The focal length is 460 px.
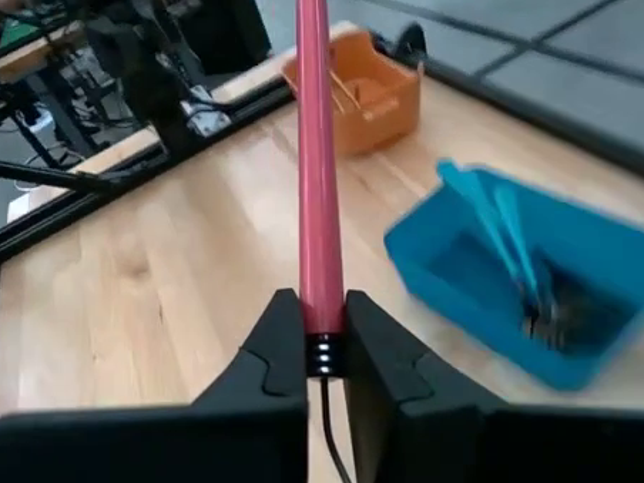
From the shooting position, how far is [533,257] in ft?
1.348

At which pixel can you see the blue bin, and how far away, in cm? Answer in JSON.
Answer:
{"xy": [537, 277], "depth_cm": 40.3}

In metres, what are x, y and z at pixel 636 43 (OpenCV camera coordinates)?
(1.315, -0.833, 2.061)

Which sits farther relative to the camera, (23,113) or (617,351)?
(23,113)

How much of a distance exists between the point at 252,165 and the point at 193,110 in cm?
18.3

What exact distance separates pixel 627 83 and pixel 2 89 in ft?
8.113

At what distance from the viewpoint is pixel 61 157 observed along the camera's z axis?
207.4 centimetres

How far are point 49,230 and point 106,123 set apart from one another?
1.547m

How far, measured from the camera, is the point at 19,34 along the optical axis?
1658 millimetres

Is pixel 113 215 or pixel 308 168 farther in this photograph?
pixel 113 215

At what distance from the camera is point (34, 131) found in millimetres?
2102

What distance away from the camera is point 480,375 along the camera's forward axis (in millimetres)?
381

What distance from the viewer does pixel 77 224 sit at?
702 mm

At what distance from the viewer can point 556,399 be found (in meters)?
0.355

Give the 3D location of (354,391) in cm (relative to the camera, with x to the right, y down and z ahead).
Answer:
(0.6, 2.7, 8.5)

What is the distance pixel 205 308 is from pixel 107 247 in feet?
0.755

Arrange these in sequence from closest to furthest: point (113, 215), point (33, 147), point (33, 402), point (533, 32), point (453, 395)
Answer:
point (453, 395)
point (33, 402)
point (113, 215)
point (33, 147)
point (533, 32)

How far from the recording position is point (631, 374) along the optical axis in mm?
355
